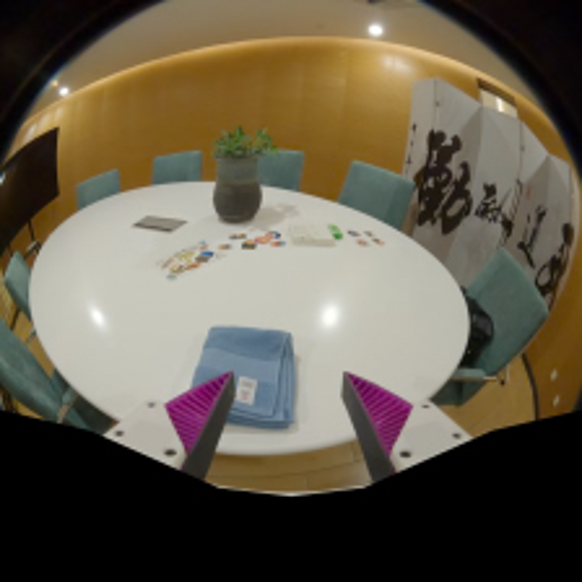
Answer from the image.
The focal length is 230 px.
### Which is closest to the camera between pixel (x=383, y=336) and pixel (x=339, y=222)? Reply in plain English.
Weighing pixel (x=383, y=336) against pixel (x=339, y=222) for camera distance, the nearer is pixel (x=383, y=336).

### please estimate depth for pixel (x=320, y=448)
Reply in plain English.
The image puts pixel (x=320, y=448) at a depth of 0.313 meters.

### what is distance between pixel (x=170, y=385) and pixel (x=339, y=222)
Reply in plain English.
Going straight from pixel (x=170, y=385) to pixel (x=339, y=222) covers 0.909 meters.

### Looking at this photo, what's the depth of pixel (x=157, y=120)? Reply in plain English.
The camera sees pixel (x=157, y=120) at a depth of 1.923 meters.

